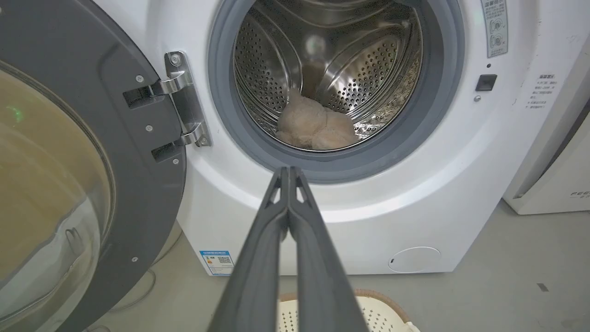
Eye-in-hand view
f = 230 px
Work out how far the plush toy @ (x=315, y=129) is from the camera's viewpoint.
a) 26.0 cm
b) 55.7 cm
b)
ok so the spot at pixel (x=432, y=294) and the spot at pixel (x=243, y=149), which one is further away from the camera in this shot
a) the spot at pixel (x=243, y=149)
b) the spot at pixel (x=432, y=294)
b)
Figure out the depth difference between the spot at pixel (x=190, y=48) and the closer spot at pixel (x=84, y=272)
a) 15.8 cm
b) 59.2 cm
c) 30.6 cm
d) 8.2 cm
d)
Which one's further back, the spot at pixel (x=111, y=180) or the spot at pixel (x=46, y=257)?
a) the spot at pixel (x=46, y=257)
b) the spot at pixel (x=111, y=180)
b)
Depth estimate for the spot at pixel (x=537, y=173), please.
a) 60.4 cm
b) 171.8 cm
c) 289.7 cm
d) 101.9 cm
a)
